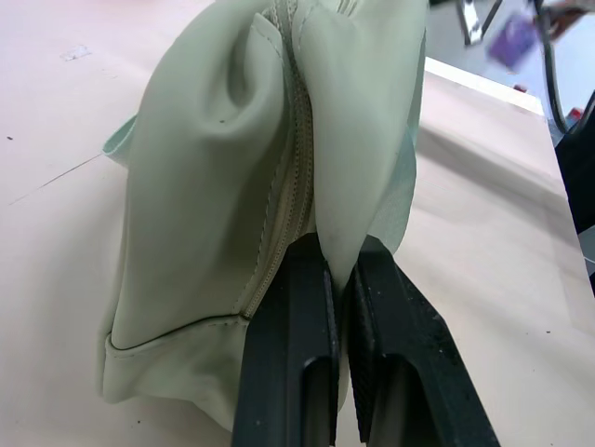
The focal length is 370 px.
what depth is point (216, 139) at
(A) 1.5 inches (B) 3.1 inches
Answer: (B)
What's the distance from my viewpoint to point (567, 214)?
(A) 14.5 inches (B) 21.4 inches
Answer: (A)
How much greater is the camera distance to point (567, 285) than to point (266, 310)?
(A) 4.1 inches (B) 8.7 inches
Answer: (B)
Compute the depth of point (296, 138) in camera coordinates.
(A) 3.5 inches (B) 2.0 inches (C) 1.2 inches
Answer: (A)
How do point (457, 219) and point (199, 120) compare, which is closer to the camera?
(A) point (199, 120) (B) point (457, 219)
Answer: (A)
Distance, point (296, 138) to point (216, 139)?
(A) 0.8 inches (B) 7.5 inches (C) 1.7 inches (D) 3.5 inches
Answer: (A)
